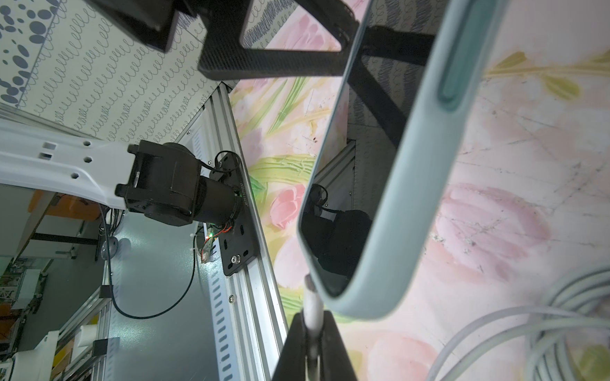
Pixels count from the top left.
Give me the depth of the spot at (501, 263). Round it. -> 17 centimeters from the camera.
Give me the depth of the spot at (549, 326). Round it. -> 14 centimeters from the camera.
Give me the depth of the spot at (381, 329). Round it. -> 21 centimeters from the camera.
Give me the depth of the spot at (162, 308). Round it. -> 44 centimeters from the camera.
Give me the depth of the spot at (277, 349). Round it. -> 27 centimeters from the camera.
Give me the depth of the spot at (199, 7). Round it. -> 10 centimeters from the camera.
